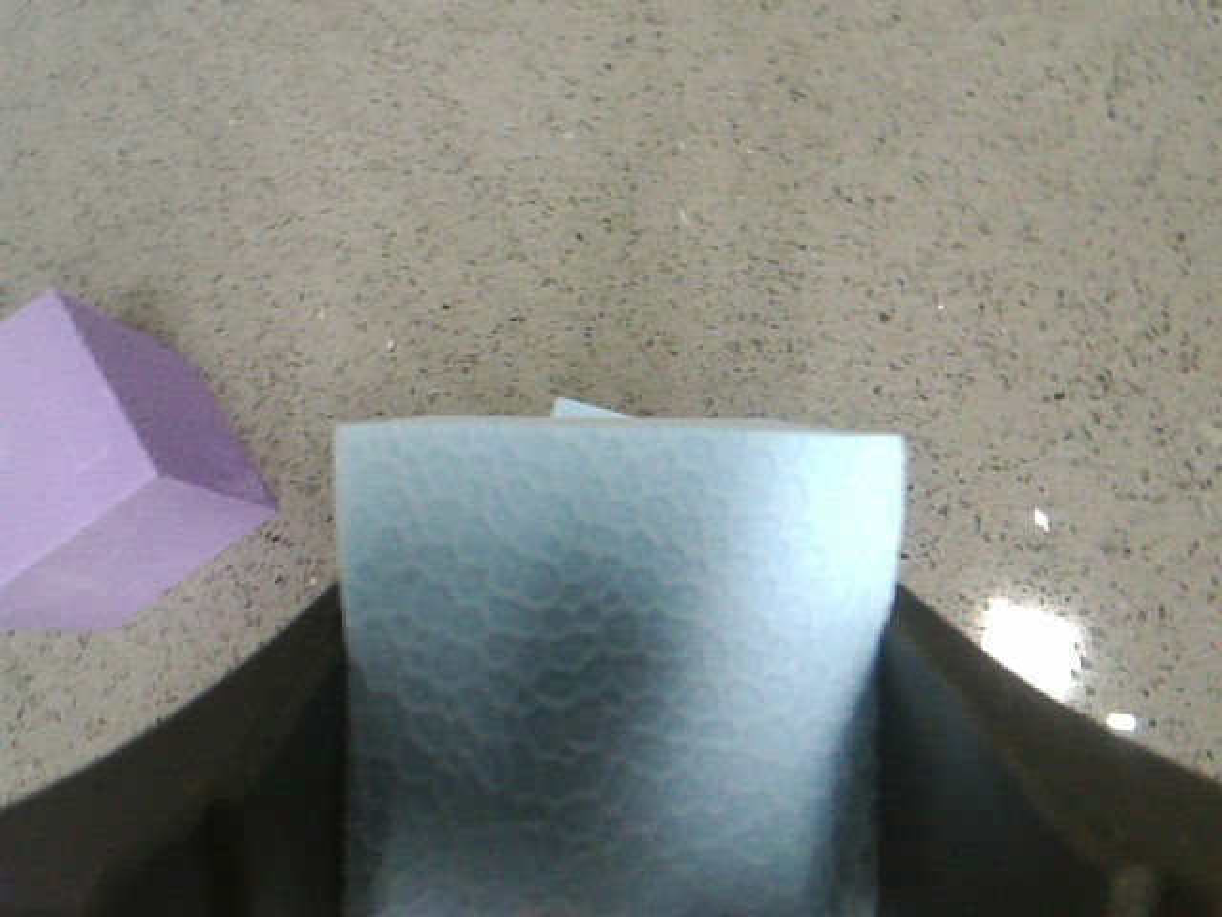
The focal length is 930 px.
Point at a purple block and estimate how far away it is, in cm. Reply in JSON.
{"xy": [128, 482], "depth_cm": 22.0}
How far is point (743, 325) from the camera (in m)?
0.273
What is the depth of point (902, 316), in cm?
26.7
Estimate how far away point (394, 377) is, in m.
0.283
